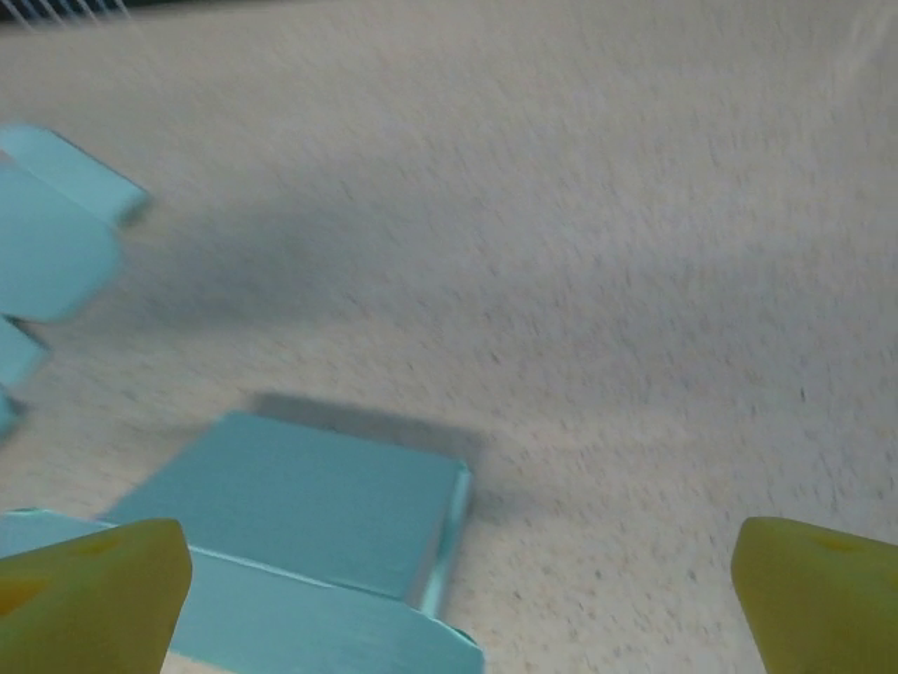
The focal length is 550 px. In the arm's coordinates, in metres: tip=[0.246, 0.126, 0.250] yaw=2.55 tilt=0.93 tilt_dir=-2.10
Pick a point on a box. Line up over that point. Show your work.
Box: at (298, 507)
Spot straight below the gripper: (500, 599)
Gap right in the image ≈ -0.089 m
Gap up in the image ≈ 0.037 m
Image right, in the arm's axes = (cos(yaw), sin(yaw)) = (cos(2.55), sin(2.55)) = (-0.830, 0.558)
Image up, in the arm's axes = (-sin(yaw), cos(yaw)) = (-0.558, -0.830)
Move = gap right · image right + gap up · image up = -0.089 · (-0.830, 0.558) + 0.037 · (-0.558, -0.830) = (0.053, -0.080) m
Goal = tip + move = (0.246, 0.126) + (0.053, -0.080) = (0.299, 0.046) m
Distance to move = √(0.053² + (-0.080)²) = 0.096 m
Lined up to begin with (within 0.02 m)? 0.096 ≥ 0.02, so no
